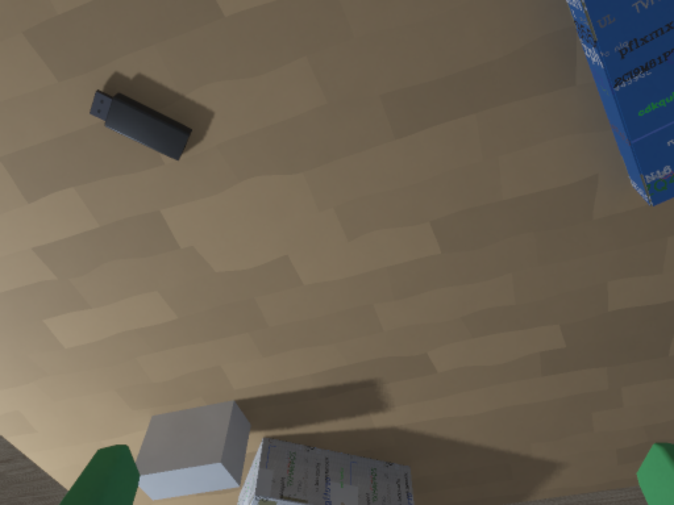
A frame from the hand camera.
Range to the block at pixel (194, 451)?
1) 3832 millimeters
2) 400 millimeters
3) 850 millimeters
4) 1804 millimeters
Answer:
2)
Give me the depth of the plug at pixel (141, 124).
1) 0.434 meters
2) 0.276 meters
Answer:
2)
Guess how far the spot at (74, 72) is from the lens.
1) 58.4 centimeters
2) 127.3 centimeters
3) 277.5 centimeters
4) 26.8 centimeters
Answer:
4)
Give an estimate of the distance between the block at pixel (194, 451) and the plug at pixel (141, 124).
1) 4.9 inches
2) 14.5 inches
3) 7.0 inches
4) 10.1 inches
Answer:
4)
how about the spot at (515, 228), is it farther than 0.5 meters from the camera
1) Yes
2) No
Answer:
2)
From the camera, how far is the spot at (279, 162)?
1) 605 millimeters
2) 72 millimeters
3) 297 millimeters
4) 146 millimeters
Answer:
3)
